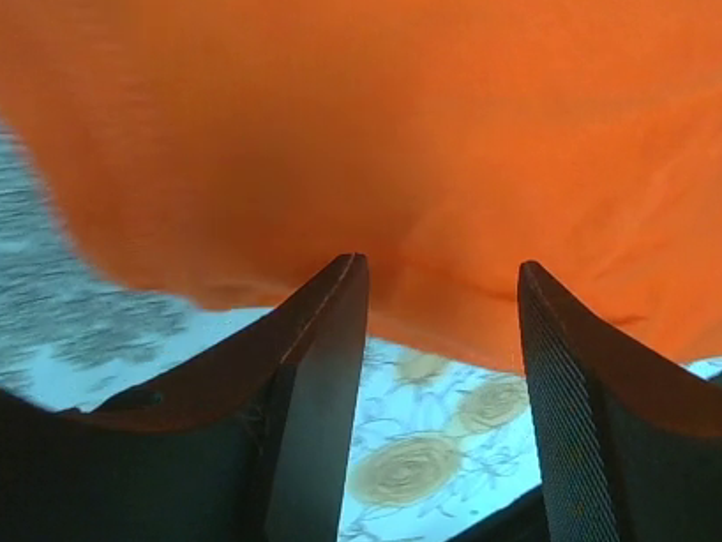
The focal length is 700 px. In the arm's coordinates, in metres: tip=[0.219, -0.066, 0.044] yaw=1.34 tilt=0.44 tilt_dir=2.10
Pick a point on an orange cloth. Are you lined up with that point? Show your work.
Orange cloth: pixel (662, 30)
Where the gripper would land: (401, 200)
Gap right in the picture ~ 0.067 m
Gap up in the picture ~ 0.036 m
Picture right, in the arm's axes = (cos(yaw), sin(yaw)) = (cos(1.34), sin(1.34)) = (0.229, 0.973)
Picture up, in the arm's axes = (-sin(yaw), cos(yaw)) = (-0.973, 0.229)
Move = gap right * picture right + gap up * picture up = 0.067 * (0.229, 0.973) + 0.036 * (-0.973, 0.229) = (-0.020, 0.073) m
Target = tip + move = (0.219, -0.066) + (-0.020, 0.073) = (0.199, 0.007) m
Distance to move = sqrt((-0.020)**2 + 0.073**2) = 0.076 m
Lined up (within 0.02 m)? 0.076 >= 0.02, so no
